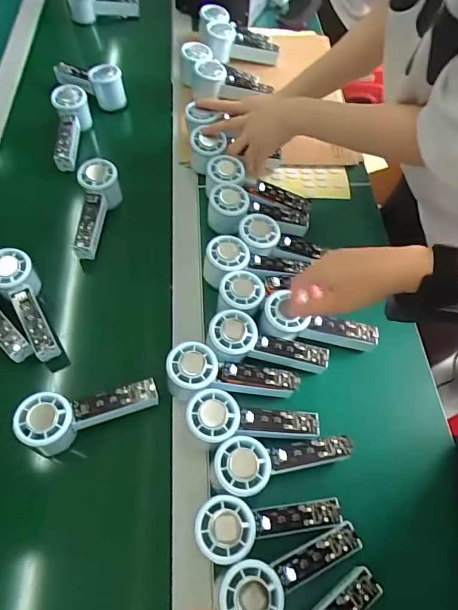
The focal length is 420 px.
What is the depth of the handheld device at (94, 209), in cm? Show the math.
Opposite edges: (99, 158), (93, 260)
Physical size ≈ 15.2 cm
Apparent size = √((99 − 93)² + (260 − 158)²) = 102 px
Distance from the camera = focal length × physical size / apparent size = 420 × 15.2 / 102 = 62.6 cm
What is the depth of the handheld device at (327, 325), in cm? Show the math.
Opposite edges: (262, 308), (378, 338)
Physical size ≈ 15.0 cm
Apparent size = √((378 − 262)² + (338 − 308)²) = 120 px
Distance from the camera = focal length × physical size / apparent size = 420 × 15.0 / 120 = 52.5 cm
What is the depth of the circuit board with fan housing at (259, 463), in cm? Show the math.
Opposite edges: (213, 458), (349, 458)
Physical size ≈ 14.1 cm
Apparent size = 349 − 213 = 136 px
Distance from the camera = focal length × physical size / apparent size = 420 × 14.1 / 136 = 43.5 cm
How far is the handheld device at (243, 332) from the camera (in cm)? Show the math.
Opposite edges: (207, 335), (329, 351)
Physical size ≈ 15.0 cm
Apparent size = √((329 − 207)² + (351 − 335)²) = 123 px
Distance from the camera = focal length × physical size / apparent size = 420 × 15.0 / 123 = 51.2 cm
